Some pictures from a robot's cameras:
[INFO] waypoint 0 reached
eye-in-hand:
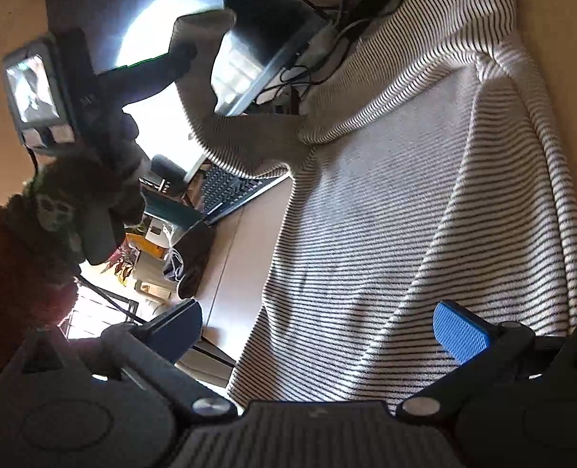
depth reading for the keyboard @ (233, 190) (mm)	573
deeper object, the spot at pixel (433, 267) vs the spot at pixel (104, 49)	spot at pixel (104, 49)
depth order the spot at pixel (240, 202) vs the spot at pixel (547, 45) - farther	spot at pixel (240, 202)
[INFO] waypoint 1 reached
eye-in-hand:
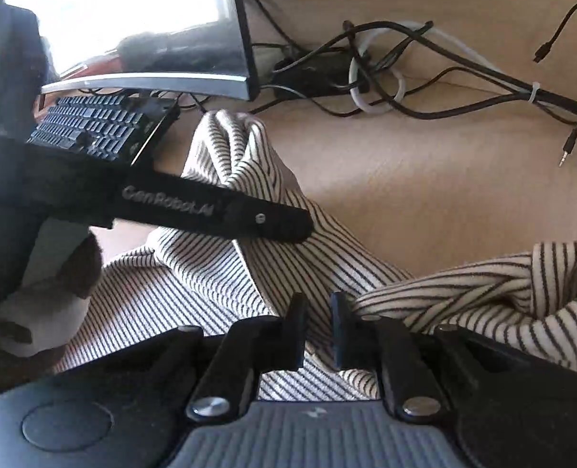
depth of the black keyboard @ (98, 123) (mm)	391
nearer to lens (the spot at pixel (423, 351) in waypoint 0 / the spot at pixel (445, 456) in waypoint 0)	spot at pixel (445, 456) in waypoint 0
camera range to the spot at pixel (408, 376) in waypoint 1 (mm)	64
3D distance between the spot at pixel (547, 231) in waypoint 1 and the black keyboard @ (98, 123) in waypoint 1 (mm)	475
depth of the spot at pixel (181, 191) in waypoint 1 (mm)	115
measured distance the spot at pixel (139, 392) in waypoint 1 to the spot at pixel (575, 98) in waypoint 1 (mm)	358
